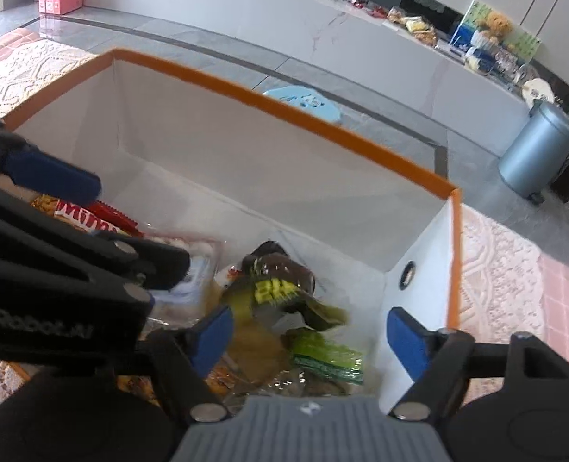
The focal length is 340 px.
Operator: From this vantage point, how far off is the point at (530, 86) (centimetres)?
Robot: 117.1 centimetres.
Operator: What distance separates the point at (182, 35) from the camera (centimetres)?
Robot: 143.1 centimetres.
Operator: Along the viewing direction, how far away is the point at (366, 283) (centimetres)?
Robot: 28.8 centimetres.
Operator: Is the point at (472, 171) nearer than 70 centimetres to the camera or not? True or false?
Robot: False.
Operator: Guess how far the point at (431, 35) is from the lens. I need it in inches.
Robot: 50.6 inches.
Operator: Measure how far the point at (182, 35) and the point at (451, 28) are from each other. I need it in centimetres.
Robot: 130.6 centimetres.
